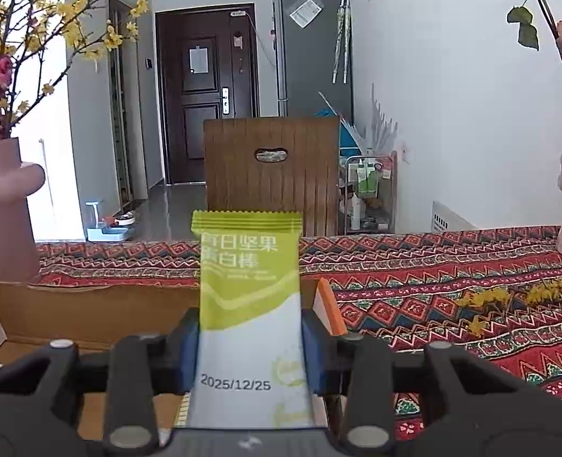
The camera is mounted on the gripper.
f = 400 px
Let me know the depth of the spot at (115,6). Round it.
It's 10 ft away.
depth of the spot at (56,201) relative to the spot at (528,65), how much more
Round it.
6 ft behind.
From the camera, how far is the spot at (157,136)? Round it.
Approximately 14 ft.
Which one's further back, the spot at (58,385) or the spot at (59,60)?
The spot at (59,60) sits farther back.
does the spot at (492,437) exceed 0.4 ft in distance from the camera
no
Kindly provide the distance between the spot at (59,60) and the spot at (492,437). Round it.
About 10 ft.
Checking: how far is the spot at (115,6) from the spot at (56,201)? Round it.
Straight line: 6 ft.
